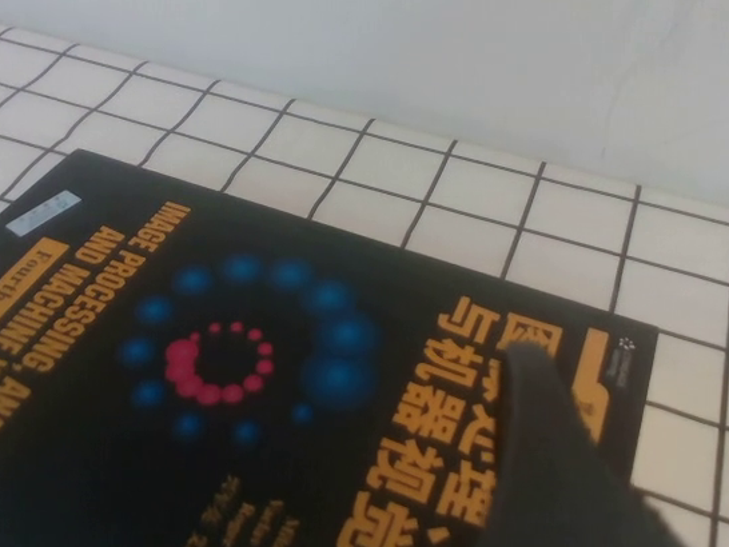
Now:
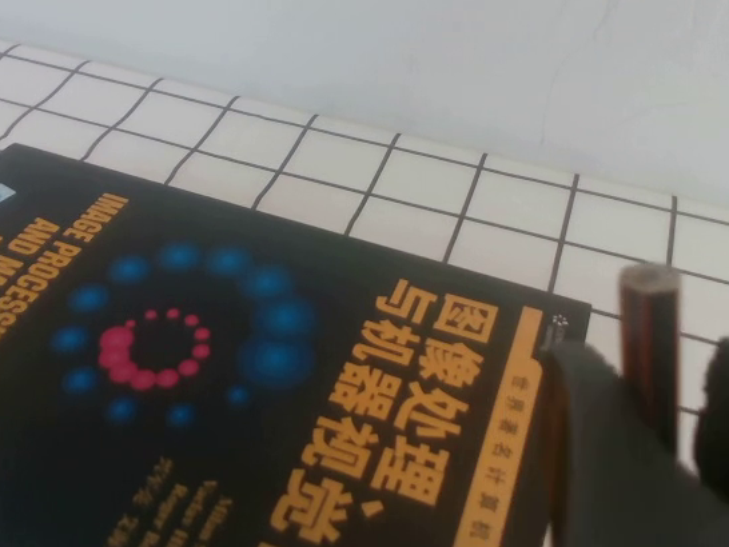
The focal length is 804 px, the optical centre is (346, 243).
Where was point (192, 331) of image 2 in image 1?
[256, 346]
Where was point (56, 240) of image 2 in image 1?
[122, 250]
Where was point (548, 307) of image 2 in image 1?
[613, 330]
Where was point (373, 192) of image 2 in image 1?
[430, 201]
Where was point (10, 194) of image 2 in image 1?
[75, 201]
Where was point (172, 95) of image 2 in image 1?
[229, 98]
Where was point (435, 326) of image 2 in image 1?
[499, 346]
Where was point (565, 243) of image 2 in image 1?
[627, 258]
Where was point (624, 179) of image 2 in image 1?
[687, 192]
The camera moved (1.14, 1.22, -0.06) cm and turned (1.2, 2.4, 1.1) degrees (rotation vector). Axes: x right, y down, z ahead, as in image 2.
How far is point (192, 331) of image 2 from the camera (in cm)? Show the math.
Match in image 1: (256, 346)
Lens distortion: small
Corrected for the turn = (256, 346) rotated by (-1.2, -2.4, -1.1) degrees = (224, 366)
Shift in y = 366 - 331 = 35 px
Pixels from centre = 366 - 243 = 123 px
Depth = (focal length × move down - pixels from centre × move ahead) / shift = (804 × 1.22 - 123 × (-0.06)) / 35 = (980.88 - (-7.38)) / 35 = 988.26 / 35 = 28.2 cm
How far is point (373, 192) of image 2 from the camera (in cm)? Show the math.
Match in image 1: (430, 201)
Lens distortion: small
Corrected for the turn = (430, 201) rotated by (-1.2, -2.4, -1.1) degrees = (395, 217)
Shift in y = 217 - 192 = 25 px
Pixels from centre = 217 - 243 = -26 px
Depth = (focal length × move down - pixels from centre × move ahead) / shift = (804 × 1.22 - (-26) × (-0.06)) / 25 = (980.88 - 1.56) / 25 = 979.32 / 25 = 39.2 cm
